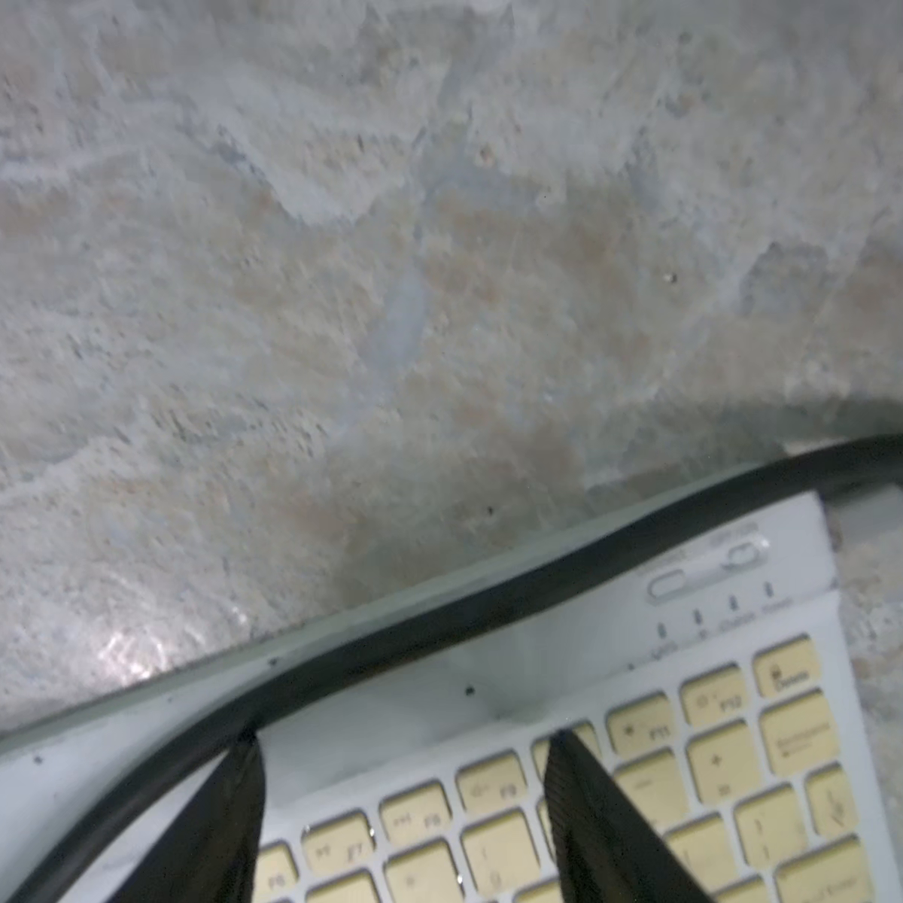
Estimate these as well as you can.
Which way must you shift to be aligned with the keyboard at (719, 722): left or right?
Right

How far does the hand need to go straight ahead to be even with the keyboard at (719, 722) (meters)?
Around 0.016 meters

